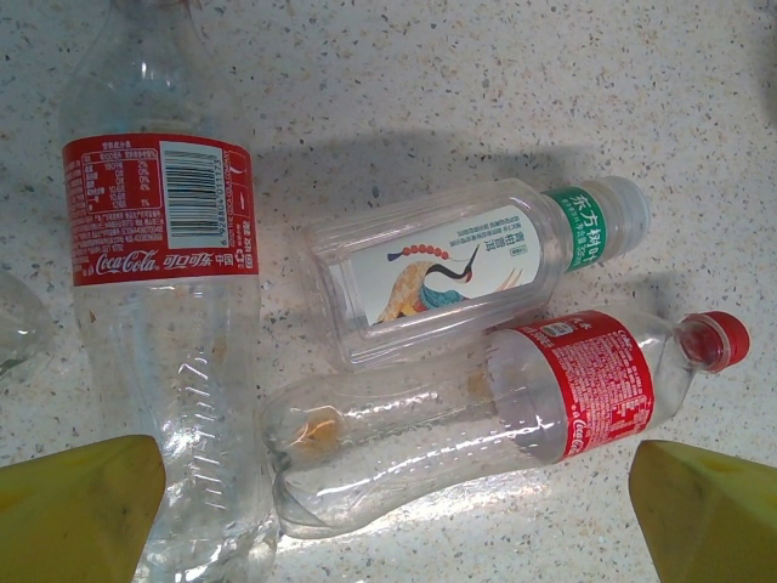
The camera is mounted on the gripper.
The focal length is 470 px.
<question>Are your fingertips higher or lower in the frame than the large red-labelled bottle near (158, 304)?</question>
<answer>lower</answer>
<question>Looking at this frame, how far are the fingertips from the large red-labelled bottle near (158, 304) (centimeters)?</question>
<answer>9.6</answer>
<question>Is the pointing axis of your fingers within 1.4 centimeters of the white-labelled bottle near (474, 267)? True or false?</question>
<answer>false</answer>
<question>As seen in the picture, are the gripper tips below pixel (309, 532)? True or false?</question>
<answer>false</answer>
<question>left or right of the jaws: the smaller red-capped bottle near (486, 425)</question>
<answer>right</answer>
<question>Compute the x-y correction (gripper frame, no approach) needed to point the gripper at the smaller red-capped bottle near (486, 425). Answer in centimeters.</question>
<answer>right by 3.6 / down by 6.1</answer>
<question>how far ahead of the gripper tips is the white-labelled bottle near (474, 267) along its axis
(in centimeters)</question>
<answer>9.6</answer>
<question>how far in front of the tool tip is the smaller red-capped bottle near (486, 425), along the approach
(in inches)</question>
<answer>3.0</answer>
